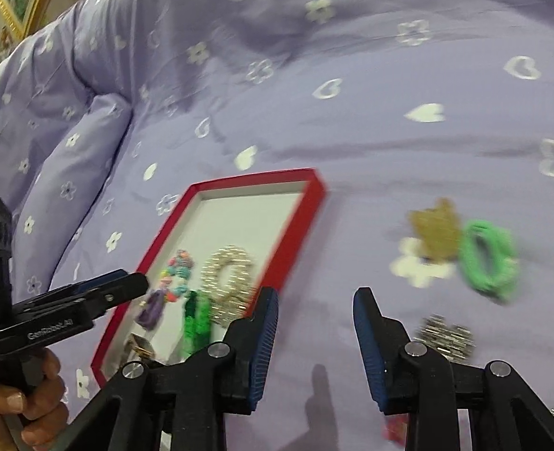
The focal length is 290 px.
Can you tell how far the spot at pixel (552, 168) is from the camera (centimetres)?
14.5 centimeters
Please tell me the depth of the spot at pixel (206, 15) as seen from the camera. Answer in centimetres.
40.1 centimeters
distance camera the spot at pixel (87, 167)
Answer in centimetres.
61.6 centimeters
Let me know the depth of the spot at pixel (68, 309). Answer in centimetres.
13.7 centimeters
Which is closest to the camera between the spot at pixel (223, 407) and the spot at pixel (182, 247)?
the spot at pixel (223, 407)
How far does the camera sit from the spot at pixel (228, 409) (centimetres)?
6.9 centimeters
